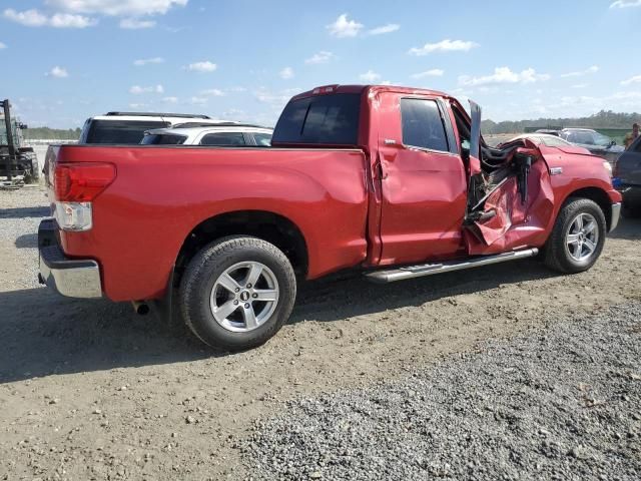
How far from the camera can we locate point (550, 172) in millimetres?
5727

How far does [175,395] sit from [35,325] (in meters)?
1.88

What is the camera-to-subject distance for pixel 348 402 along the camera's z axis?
3268mm

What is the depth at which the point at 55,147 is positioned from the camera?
369 cm

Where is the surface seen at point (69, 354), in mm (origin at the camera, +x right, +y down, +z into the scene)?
(-1871, 848, 4039)

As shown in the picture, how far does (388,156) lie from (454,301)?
5.30 feet

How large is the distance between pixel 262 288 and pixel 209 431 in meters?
1.34

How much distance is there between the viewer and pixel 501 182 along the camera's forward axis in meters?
5.60

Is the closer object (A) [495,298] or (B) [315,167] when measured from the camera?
(B) [315,167]

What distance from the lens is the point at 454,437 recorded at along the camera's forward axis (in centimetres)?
287

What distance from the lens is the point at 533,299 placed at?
5.27 metres

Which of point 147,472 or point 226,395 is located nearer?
point 147,472

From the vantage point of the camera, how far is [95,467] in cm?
267

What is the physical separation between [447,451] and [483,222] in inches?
117

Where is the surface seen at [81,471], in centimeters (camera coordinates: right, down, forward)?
(-116, 112, 263)

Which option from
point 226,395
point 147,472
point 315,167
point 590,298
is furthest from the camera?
point 590,298

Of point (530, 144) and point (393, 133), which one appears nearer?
point (393, 133)

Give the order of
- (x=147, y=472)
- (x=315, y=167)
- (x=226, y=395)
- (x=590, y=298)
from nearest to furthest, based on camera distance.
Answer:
(x=147, y=472) < (x=226, y=395) < (x=315, y=167) < (x=590, y=298)

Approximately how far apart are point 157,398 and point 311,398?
38.0 inches

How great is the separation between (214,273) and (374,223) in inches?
57.0

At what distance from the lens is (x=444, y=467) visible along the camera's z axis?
2.62 meters

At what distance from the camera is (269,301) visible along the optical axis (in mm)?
4074

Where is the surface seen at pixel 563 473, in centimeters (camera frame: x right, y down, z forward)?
(116, 111, 258)
